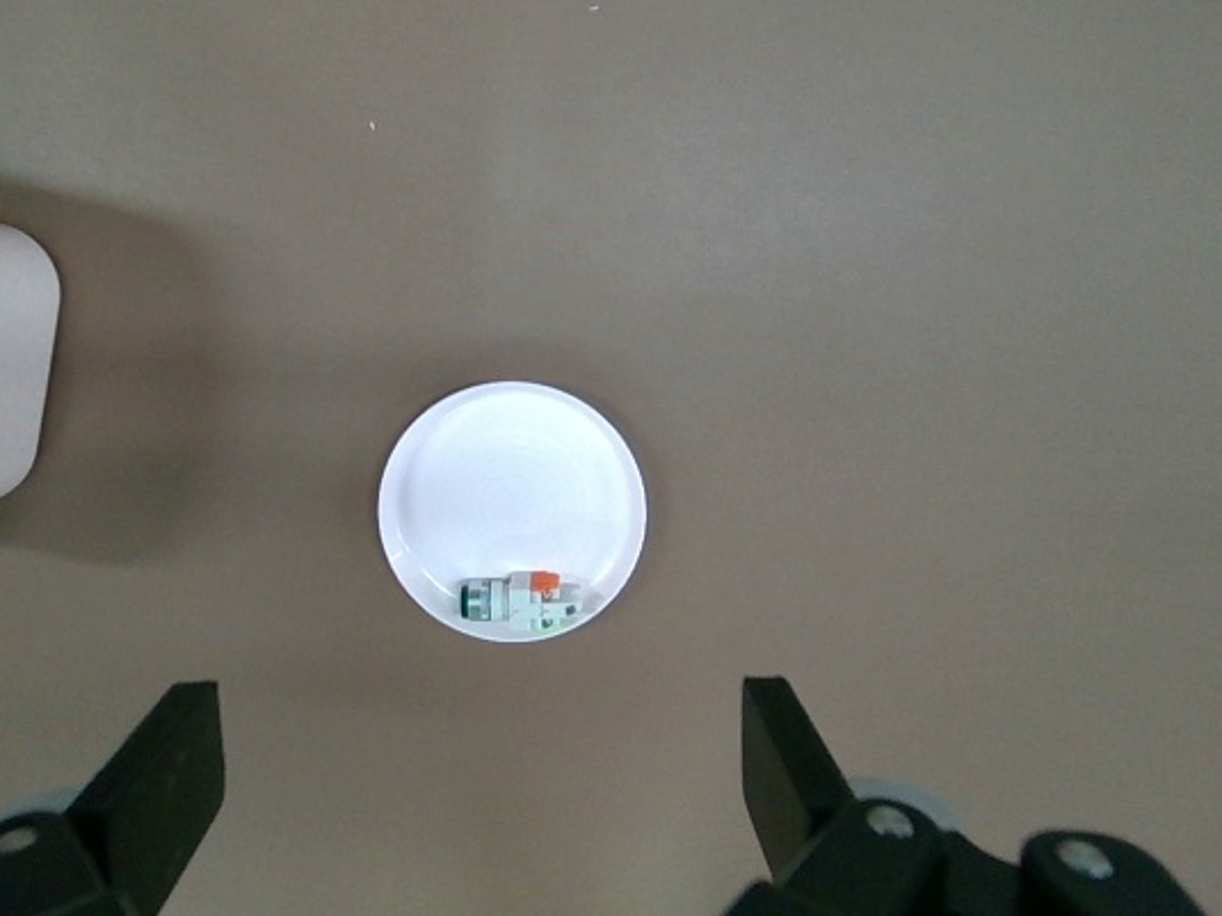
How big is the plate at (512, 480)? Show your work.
Real span ≈ 18.4 cm
Edges: (380, 511), (645, 511)
Span in the image = 645 − 380 = 265 px
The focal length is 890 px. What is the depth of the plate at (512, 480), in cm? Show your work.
Distance from the camera = focal length × real span ÷ span in the image = 890 × 18.4 ÷ 265 = 61.8 cm
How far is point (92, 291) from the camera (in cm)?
62.2
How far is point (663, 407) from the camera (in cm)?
61.7
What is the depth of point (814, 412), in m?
0.61
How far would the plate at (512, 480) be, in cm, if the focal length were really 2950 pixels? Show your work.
Distance from the camera = focal length × real span ÷ span in the image = 2950 × 18.4 ÷ 265 = 204.8 cm
